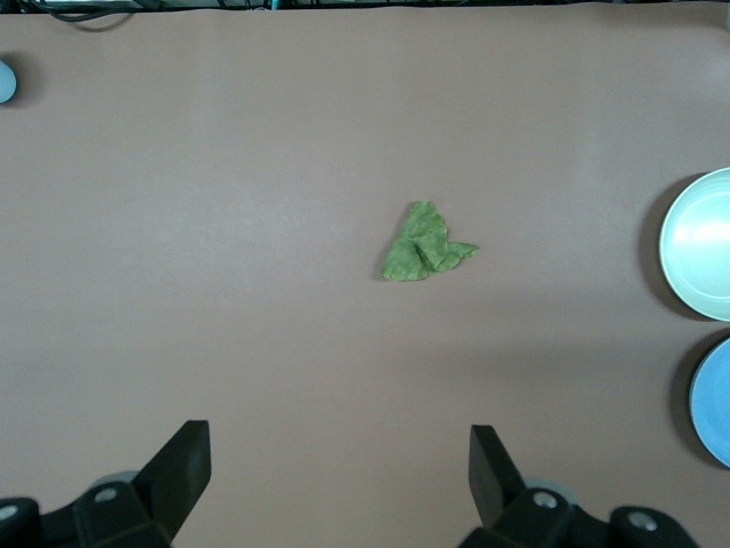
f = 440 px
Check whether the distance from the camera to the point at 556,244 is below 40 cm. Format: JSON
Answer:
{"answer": false}
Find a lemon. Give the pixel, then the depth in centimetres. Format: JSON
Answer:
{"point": null, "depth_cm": null}
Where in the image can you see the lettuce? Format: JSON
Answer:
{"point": [424, 243]}
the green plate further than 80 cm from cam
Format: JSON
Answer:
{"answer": false}
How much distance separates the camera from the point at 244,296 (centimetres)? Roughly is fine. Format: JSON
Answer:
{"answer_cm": 61}
